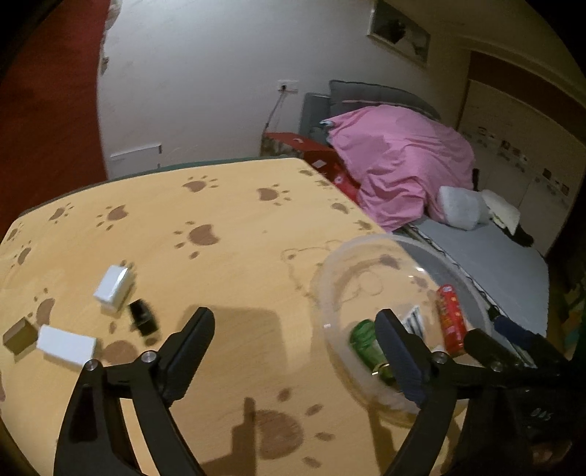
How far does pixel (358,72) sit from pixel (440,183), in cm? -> around 130.3 cm
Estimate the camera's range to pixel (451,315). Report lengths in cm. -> around 20.3 cm
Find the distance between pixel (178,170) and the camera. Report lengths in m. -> around 0.396 m
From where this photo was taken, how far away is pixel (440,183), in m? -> around 1.062 m
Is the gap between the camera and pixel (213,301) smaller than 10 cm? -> no
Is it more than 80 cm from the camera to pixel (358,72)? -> yes
